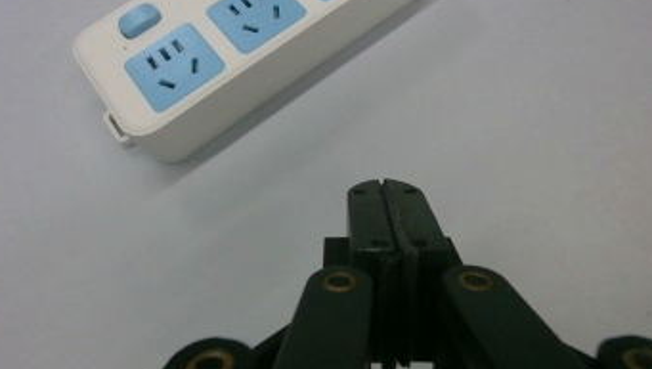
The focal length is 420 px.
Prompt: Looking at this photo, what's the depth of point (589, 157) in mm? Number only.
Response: 172

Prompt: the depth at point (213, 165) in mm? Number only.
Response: 193

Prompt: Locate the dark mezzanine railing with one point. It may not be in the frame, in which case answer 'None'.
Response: None

